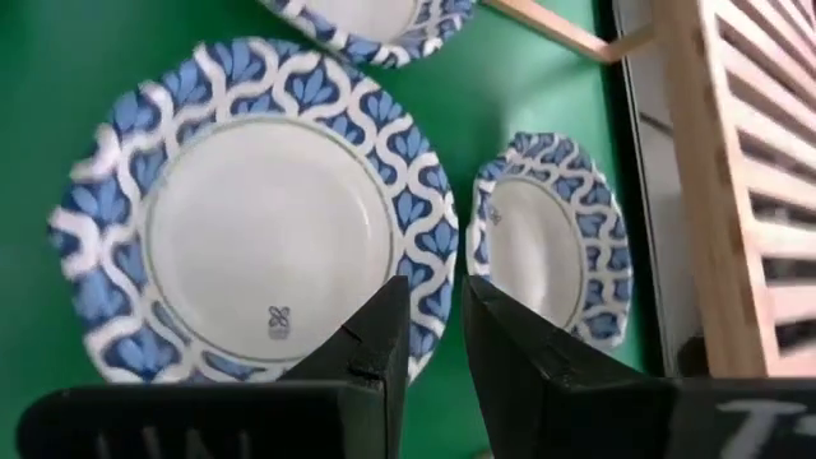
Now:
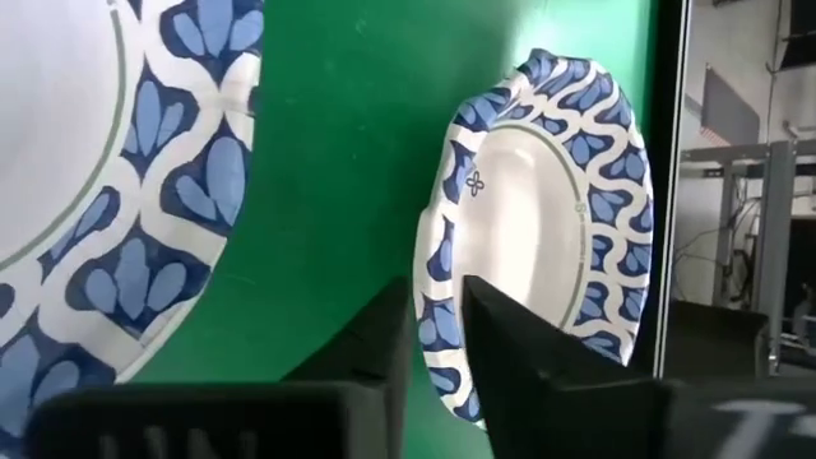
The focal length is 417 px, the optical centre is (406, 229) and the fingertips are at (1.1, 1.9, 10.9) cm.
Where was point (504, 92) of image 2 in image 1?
[503, 158]
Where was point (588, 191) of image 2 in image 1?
[575, 216]
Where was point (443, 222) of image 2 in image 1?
[479, 231]
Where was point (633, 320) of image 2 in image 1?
[624, 302]
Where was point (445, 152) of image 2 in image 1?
[475, 195]
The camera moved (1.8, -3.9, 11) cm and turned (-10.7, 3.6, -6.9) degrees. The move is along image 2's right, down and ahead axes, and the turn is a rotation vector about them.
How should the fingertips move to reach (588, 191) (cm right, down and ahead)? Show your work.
Match in image 1: (575, 216)
Lens distortion: small
With the camera's turn undone = (575, 216) rotated by (10.7, -3.6, 6.9) degrees = (553, 157)
Disparity in x = 553 - 588 = -35 px
Pixels from centre = 553 - 406 = 147 px
Depth = (focal length × move right - pixels from centre × move ahead) / disparity = (417 × 1.8 - 147 × 11) / (-35) = (750.6 - 1617) / (-35) = -866.4 / (-35) = 24.8 cm
Right of the camera = (x - centre x) × depth / focal length = (588 - 406) × 24.8 / 417 = 10.8 cm
Down from the camera = (y - centre y) × depth / focal length = (191 - 229) × 24.8 / 417 = -2.3 cm
From the fingertips = (right, down, depth) - fingertips = (10.8, -2.3, 24.8) - (1.1, 1.9, 10.9) = (9.7, -4.2, 13.9) cm
Between the fingers? no
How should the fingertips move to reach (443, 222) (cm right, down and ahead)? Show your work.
Match in image 1: (479, 231)
Lens distortion: small
With the camera's turn undone = (479, 231) rotated by (10.7, -3.6, 6.9) degrees = (457, 160)
Disparity in y = 160 - 222 = -62 px
Pixels from centre = 160 - 229 = -69 px
Depth = (focal length × move down - pixels from centre × move ahead) / disparity = (417 × (-3.9) - (-69) × 11) / (-62) = (-1626.3 - (-759)) / (-62) = -867.3 / (-62) = 14.0 cm
Right of the camera = (x - centre x) × depth / focal length = (443 - 406) × 14.0 / 417 = 1.2 cm
Down from the camera = (y - centre y) × depth / focal length = (222 - 229) × 14.0 / 417 = -0.2 cm
From the fingertips = (right, down, depth) - fingertips = (1.2, -0.2, 14.0) - (1.1, 1.9, 10.9) = (0.1, -2.1, 3.1) cm
Between the fingers? no
